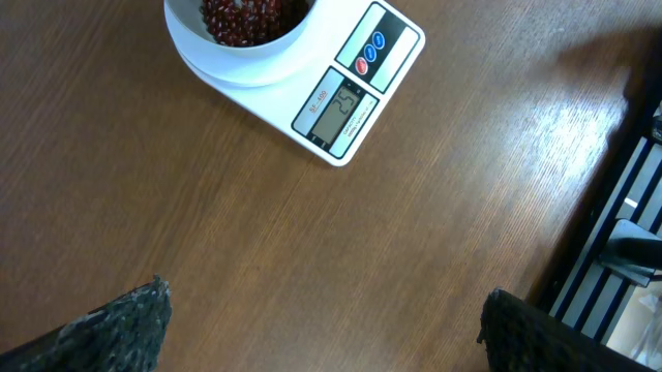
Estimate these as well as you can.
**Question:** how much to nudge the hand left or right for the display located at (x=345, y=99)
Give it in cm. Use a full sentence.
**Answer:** Measured sideways from the fingers, the position of the display located at (x=345, y=99) is 1.3cm to the right.

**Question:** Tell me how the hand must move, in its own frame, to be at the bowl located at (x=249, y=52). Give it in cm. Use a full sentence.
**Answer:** The fingertips will meet the bowl located at (x=249, y=52) after a gripper-frame move of 6.1cm to the left, 5.2cm up and 20.1cm forward.

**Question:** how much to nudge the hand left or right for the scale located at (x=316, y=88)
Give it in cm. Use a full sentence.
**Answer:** Measured sideways from the fingers, the position of the scale located at (x=316, y=88) is 1.4cm to the left.

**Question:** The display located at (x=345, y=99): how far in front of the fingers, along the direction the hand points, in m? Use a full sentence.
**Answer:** Depth-wise, along the approach, the display located at (x=345, y=99) lies in front of the fingers by 0.241m.

